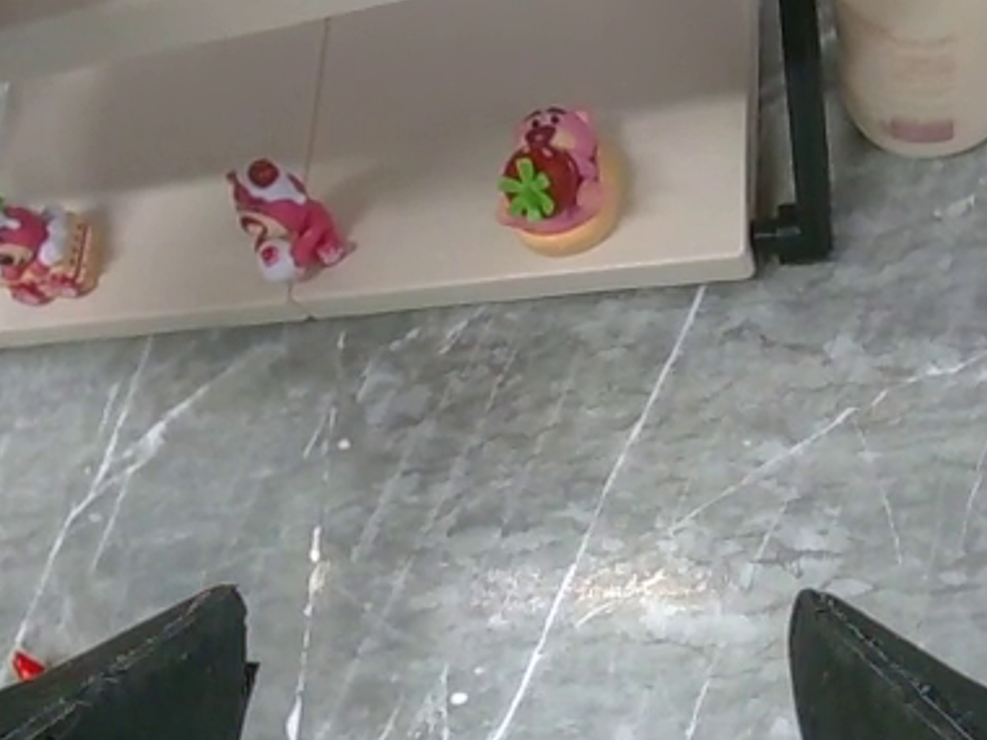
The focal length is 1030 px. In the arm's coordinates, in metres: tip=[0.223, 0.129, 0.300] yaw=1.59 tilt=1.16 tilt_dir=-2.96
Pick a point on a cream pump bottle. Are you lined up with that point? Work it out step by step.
Cream pump bottle: at (946, 16)
Where the gripper would land, going straight down: (803, 707)
Gap right in the picture: about 0.078 m
Gap up in the picture: about 0.231 m
Picture right, in the arm's axes = (cos(yaw), sin(yaw)) = (cos(1.59), sin(1.59)) = (-0.019, 1.000)
Picture up, in the arm's axes = (-sin(yaw), cos(yaw)) = (-1.000, -0.019)
Move = gap right * picture right + gap up * picture up = 0.078 * (-0.019, 1.000) + 0.231 * (-1.000, -0.019) = (-0.232, 0.074) m
Target = tip + move = (0.223, 0.129) + (-0.232, 0.074) = (-0.009, 0.203) m
Distance to move = sqrt((-0.232)^2 + 0.074^2) = 0.244 m
Lined up (within 0.02 m)? 0.244 >= 0.02, so no
